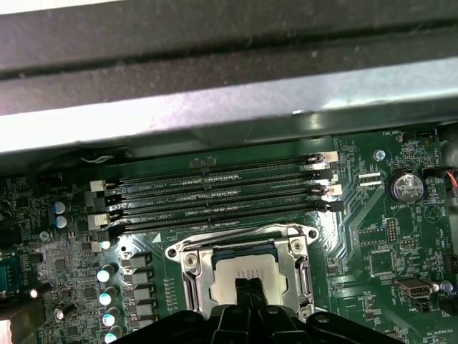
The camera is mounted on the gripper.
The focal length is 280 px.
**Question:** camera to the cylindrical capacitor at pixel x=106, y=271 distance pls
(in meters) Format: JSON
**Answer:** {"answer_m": 0.180}

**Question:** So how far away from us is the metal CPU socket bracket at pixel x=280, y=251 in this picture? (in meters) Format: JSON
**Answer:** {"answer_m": 0.183}

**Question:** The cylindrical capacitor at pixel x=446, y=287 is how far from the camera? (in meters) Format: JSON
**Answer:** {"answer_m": 0.190}

